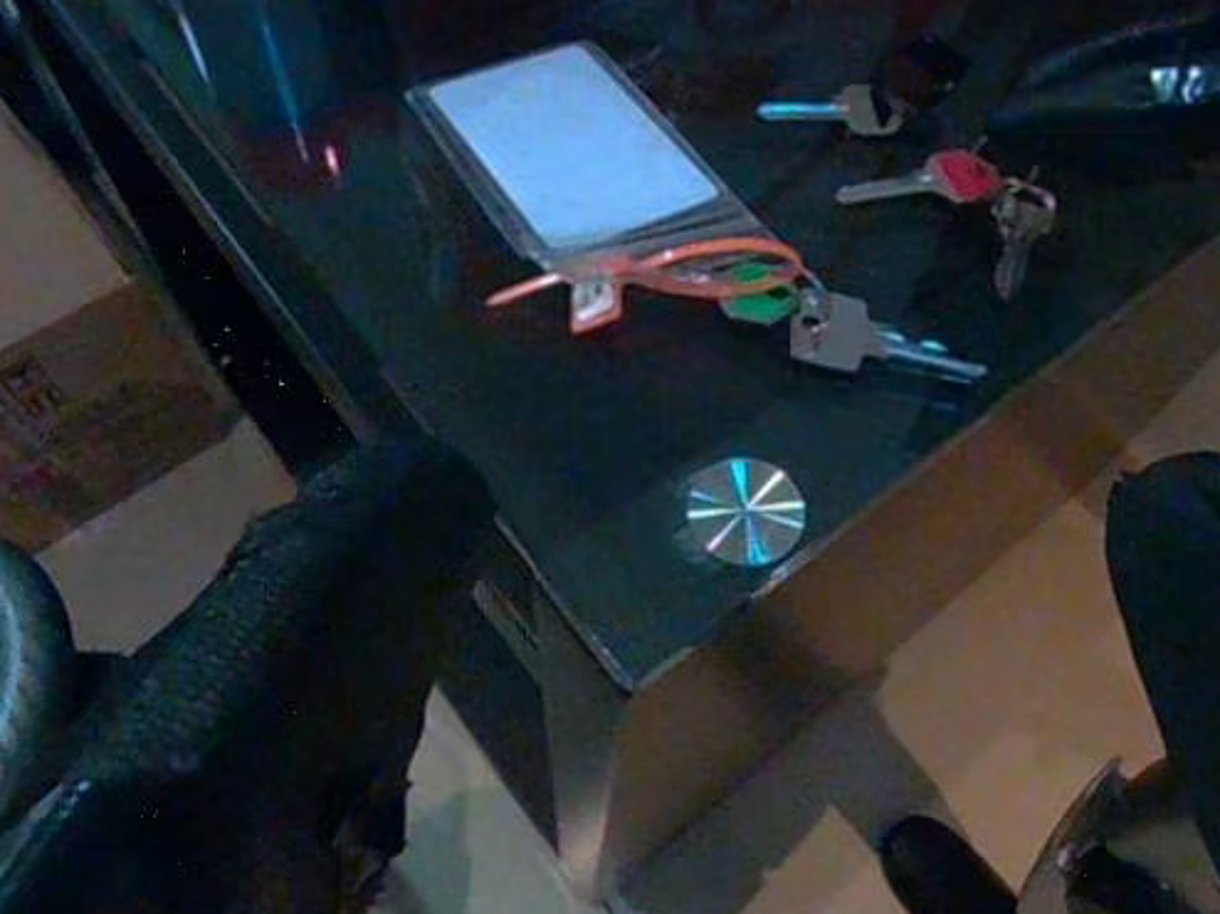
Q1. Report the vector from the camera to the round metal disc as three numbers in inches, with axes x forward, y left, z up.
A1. 10.3, -0.3, -0.8

